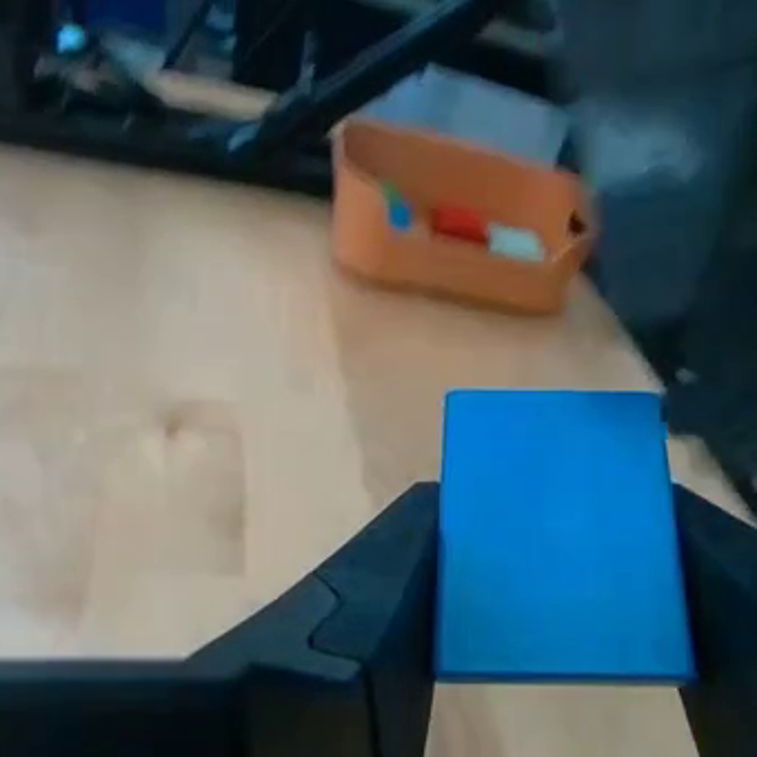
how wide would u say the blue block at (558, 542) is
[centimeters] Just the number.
3.0
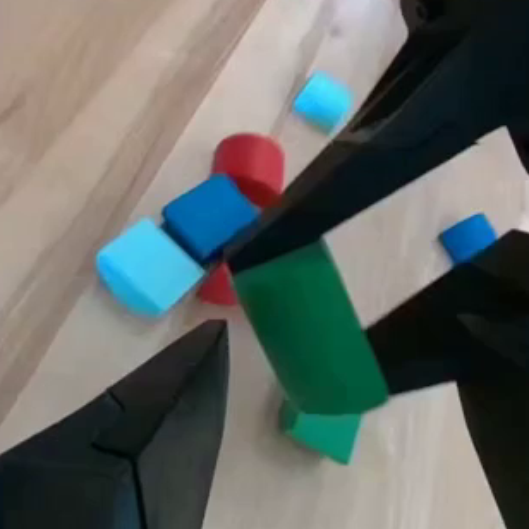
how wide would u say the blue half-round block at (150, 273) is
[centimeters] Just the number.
3.6
